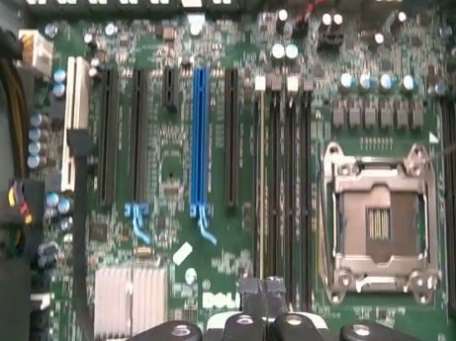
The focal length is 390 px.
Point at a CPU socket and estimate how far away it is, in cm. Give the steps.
Location: (379, 235)
Edge pixels: (380, 157), (380, 291)
Size in the image = 291 − 157 = 134 px
Actual size ≈ 8.5 cm
Distance from the camera = focal length × actual size ÷ size in the image = 390 × 8.5 ÷ 134 = 24.7 cm
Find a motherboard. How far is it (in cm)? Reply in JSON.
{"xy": [267, 142], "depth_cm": 25.6}
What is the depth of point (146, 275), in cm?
24.5
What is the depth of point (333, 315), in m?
0.248
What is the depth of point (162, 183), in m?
0.258
